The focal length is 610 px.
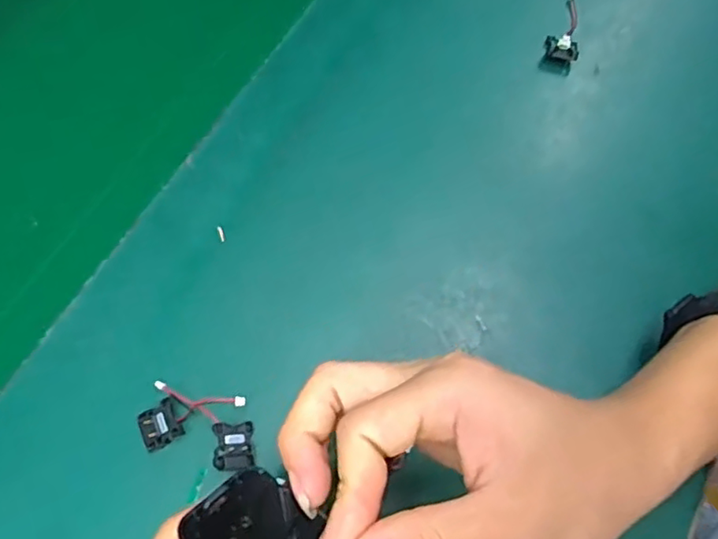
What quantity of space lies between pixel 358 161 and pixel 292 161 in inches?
1.67

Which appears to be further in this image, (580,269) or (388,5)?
(388,5)

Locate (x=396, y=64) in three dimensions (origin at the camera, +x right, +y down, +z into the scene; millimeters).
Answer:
(26, -144, 417)

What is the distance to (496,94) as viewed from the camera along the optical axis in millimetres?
406

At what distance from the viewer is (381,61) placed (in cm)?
41.8

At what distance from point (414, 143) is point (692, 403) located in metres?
0.232

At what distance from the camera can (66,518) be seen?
1.049 feet

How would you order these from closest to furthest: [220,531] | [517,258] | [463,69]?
1. [220,531]
2. [517,258]
3. [463,69]

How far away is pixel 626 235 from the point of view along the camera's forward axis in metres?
0.386

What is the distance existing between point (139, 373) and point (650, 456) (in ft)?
0.849

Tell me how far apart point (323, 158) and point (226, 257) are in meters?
0.087

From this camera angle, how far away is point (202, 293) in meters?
0.361

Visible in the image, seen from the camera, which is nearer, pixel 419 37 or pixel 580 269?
pixel 580 269

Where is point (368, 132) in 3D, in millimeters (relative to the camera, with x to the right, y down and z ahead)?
(6, -90, 397)

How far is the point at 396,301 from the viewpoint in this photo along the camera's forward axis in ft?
1.154

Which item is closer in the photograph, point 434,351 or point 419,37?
point 434,351

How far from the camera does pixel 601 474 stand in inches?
8.09

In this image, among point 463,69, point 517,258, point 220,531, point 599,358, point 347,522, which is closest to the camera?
point 347,522

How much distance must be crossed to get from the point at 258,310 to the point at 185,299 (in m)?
0.044

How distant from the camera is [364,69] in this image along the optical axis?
1.360 feet

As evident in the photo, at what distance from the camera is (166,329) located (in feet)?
1.161

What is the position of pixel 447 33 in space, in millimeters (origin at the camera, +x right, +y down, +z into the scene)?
(63, -170, 427)

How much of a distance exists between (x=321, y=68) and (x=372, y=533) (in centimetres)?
30.6
